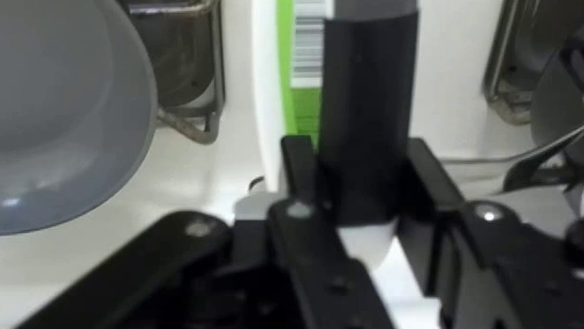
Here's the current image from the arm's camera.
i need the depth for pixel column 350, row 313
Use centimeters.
roughly 9.5 centimeters
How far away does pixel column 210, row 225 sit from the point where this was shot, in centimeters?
roughly 12.0 centimeters
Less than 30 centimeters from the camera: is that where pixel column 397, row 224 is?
yes
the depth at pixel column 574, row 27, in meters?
roughly 0.433 meters
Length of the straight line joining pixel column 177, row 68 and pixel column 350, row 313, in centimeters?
roughly 34.9 centimeters
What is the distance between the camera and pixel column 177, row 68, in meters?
roughly 0.426 meters
